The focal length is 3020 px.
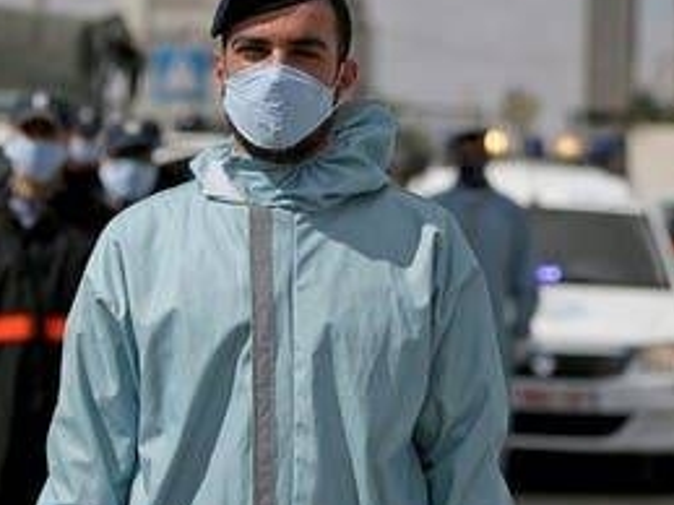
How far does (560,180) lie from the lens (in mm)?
19381

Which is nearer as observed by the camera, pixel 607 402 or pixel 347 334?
pixel 347 334

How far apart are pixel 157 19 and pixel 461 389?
3963cm

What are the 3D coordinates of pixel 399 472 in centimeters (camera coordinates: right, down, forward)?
(9, 33, 447)

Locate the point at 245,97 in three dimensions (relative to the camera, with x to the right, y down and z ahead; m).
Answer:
(-0.14, -0.23, 4.50)

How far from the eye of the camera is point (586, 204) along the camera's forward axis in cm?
1877

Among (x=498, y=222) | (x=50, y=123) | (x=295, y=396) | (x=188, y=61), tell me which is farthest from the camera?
(x=188, y=61)

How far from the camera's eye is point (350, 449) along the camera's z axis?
442 cm

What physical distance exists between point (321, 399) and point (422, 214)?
36 centimetres

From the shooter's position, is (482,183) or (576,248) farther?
(576,248)

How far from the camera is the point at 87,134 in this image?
11.1m

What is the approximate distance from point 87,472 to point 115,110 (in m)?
19.9

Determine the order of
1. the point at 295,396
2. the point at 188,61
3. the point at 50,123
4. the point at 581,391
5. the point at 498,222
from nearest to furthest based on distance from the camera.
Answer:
the point at 295,396
the point at 50,123
the point at 498,222
the point at 581,391
the point at 188,61

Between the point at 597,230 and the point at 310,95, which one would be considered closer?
the point at 310,95

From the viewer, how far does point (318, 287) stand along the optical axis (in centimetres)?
443

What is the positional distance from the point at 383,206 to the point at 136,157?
792 centimetres

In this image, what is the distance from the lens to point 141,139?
12.6 m

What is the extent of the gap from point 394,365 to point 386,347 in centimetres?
3

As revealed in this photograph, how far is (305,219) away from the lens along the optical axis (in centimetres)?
449

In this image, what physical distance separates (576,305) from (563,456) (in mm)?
1722

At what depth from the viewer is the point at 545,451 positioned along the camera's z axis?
17.7 meters

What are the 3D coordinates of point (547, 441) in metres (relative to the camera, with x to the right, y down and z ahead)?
(1.20, 1.07, 17.17)

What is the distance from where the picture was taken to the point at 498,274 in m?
13.7
